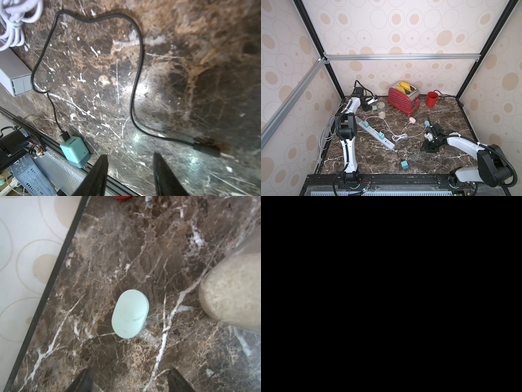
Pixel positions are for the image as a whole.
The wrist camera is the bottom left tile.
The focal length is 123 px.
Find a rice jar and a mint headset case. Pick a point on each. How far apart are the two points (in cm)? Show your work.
Rice jar: at (244, 288), depth ≈ 10.7 cm
Mint headset case: at (130, 313), depth ≈ 15.1 cm
Difference in the image plane ≈ 10.2 cm
Depth difference = 15.1 - 10.7 = 4.4 cm
Total distance = √(difference in the image plane² + depth difference²) = √(10.2² + 4.4²) = 11.1 cm
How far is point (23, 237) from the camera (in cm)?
19.9
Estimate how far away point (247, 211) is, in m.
0.137
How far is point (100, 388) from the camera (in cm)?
19.2
